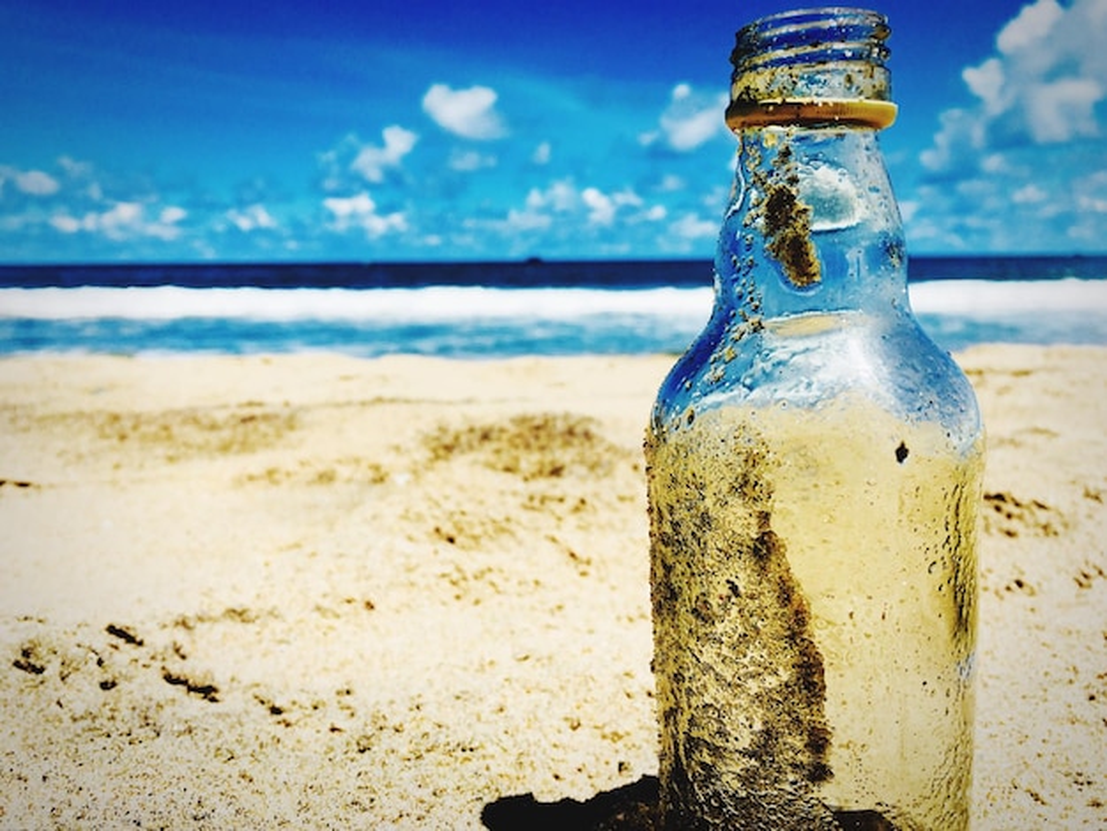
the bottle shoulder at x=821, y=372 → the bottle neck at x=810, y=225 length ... 20 mm
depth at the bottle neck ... 180 mm
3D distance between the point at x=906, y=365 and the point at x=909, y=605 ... 33 mm
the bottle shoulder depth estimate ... 179 mm
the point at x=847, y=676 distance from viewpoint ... 182 mm
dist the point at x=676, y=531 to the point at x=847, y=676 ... 31 mm
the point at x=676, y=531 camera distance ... 189 mm
